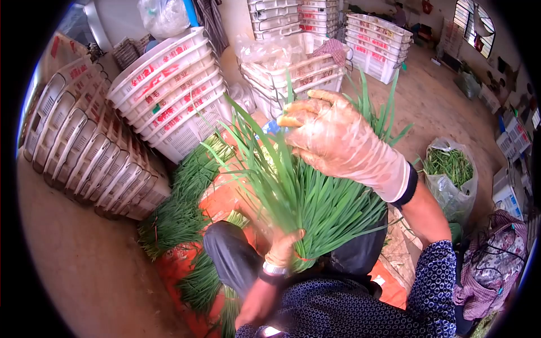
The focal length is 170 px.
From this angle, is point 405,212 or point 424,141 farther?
point 424,141

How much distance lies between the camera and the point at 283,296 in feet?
1.297

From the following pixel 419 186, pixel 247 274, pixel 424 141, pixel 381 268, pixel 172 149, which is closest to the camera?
pixel 419 186

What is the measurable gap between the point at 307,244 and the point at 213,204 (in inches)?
29.97

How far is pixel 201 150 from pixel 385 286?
57.46 inches

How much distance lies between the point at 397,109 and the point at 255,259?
1.588 m

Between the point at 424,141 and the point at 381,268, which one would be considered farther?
the point at 424,141

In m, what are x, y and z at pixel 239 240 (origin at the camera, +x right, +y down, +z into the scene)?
(-0.135, 0.232, 0.518)

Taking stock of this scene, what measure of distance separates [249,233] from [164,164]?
3.024ft

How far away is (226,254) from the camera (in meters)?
0.466

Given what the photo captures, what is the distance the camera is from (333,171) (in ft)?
0.707

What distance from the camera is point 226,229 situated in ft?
1.730

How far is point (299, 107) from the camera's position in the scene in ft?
0.738

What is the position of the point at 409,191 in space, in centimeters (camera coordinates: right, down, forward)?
(17.6, 3.1, 19.0)

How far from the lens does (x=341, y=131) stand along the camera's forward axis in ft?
0.633

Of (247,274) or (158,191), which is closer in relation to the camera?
(247,274)

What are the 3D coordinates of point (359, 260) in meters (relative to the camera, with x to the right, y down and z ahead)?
(0.239, 0.281, 0.440)

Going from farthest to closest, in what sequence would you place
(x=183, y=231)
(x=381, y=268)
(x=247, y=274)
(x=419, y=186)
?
1. (x=183, y=231)
2. (x=381, y=268)
3. (x=247, y=274)
4. (x=419, y=186)

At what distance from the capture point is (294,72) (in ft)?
2.744

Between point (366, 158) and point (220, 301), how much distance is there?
1.012m

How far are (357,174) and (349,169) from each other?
1.5 cm

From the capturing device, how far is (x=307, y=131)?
0.677 feet

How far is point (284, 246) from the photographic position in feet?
1.143
